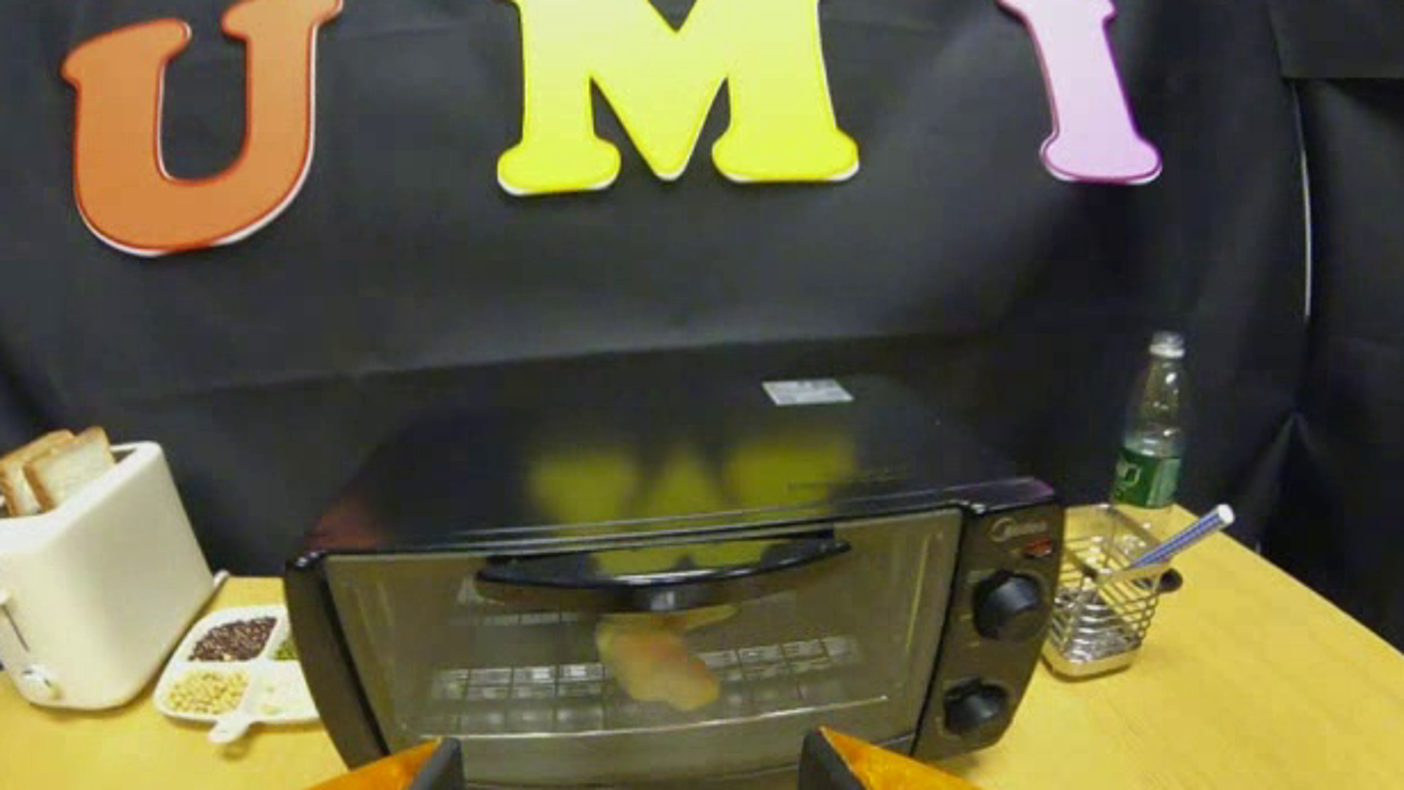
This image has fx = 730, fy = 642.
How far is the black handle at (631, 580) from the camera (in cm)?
25.0
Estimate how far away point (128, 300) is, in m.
0.55
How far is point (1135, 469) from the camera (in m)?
0.48
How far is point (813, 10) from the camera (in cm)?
56.9
